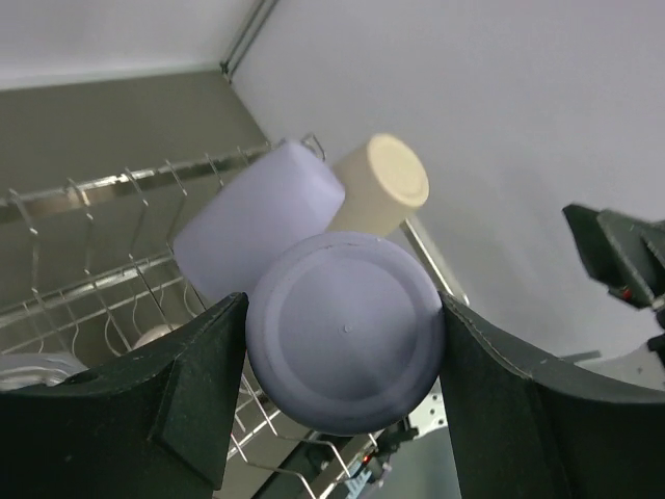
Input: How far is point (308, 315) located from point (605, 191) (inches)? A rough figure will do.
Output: I get 26 inches.
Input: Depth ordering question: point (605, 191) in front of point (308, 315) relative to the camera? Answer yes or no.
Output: no
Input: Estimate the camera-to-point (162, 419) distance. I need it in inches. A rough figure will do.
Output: Roughly 3 inches.
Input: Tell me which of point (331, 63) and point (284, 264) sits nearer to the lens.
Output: point (284, 264)
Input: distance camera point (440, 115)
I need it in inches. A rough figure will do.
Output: 29 inches or so.
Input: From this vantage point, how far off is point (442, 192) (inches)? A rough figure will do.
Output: 31 inches or so.
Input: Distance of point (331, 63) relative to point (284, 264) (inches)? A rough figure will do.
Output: Approximately 31 inches.
